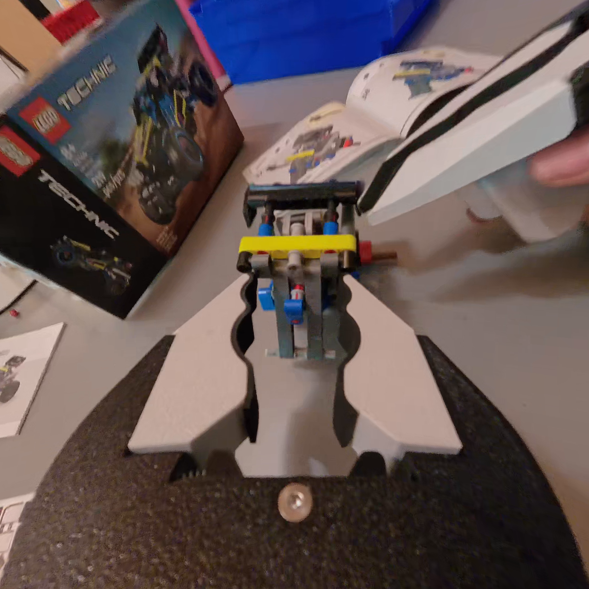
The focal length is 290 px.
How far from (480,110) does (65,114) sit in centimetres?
24.4

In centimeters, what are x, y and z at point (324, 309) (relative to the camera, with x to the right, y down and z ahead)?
(1.5, 0.8, 14.5)

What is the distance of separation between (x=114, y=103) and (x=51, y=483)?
10.32 inches

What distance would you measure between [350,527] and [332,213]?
0.123m

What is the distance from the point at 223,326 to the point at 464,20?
0.460 meters

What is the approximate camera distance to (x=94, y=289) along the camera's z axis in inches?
8.98

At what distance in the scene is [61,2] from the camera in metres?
1.631

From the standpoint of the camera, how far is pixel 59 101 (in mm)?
195

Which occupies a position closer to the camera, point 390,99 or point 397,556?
point 397,556

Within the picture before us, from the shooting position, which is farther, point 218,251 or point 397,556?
point 218,251

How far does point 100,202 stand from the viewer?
221 mm

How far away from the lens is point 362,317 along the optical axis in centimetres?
10.2

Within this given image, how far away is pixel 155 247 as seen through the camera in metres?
0.265

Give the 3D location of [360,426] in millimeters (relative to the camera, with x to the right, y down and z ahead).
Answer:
(16, 32, 67)

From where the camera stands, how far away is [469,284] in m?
0.166

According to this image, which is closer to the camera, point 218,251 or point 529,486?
point 529,486

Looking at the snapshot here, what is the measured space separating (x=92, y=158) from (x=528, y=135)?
256mm

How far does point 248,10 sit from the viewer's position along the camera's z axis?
37.3 centimetres

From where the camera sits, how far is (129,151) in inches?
9.27

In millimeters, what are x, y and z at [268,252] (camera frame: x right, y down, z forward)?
(-12, -19, 134)

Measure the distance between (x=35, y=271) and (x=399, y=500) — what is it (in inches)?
9.76
